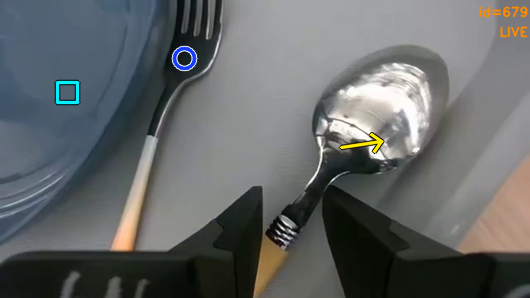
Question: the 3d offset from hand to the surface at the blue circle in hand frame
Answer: Head 4.6 centimetres left, 5.2 centimetres up and 2.7 centimetres forward.

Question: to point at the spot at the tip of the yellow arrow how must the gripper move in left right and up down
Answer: 2.7 centimetres right and 2.8 centimetres up, roughly.

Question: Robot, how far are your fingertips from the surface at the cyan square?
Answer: Around 11.6 centimetres, I'd say.

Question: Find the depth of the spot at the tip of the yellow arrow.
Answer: Roughly 8.8 centimetres.

